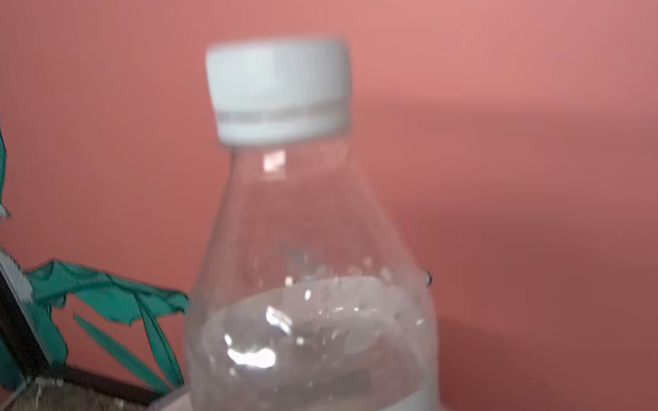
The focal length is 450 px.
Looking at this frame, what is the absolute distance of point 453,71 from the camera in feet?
1.122

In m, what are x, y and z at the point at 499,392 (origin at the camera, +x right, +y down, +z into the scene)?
(0.188, 0.191, 0.490)

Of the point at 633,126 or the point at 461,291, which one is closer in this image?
the point at 633,126

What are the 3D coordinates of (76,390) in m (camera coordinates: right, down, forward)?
(-0.374, 0.256, 0.693)

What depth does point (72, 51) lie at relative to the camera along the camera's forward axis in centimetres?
44.8

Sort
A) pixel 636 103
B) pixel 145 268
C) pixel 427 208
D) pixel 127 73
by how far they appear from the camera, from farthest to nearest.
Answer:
pixel 145 268 > pixel 127 73 > pixel 427 208 > pixel 636 103

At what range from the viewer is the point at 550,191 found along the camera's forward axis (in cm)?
36.3

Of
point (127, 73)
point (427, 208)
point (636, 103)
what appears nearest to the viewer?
point (636, 103)

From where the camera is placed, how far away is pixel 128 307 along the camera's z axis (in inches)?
24.62

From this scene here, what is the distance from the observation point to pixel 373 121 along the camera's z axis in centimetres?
38.4

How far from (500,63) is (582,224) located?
14.9cm

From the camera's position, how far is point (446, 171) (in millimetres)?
385

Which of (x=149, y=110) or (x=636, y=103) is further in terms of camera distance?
(x=149, y=110)

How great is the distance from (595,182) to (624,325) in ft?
0.468

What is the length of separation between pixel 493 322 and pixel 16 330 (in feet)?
2.296

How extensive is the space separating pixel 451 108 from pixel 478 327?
22.3 centimetres

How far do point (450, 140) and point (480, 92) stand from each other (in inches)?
1.78

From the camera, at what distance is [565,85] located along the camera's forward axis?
32.1 centimetres

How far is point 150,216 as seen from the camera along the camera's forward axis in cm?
52.6

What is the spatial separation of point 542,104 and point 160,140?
36.4cm

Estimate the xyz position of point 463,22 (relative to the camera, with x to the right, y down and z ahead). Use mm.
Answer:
(101, -128, 323)

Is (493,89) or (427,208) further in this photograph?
(427,208)

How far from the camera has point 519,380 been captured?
1.553 ft
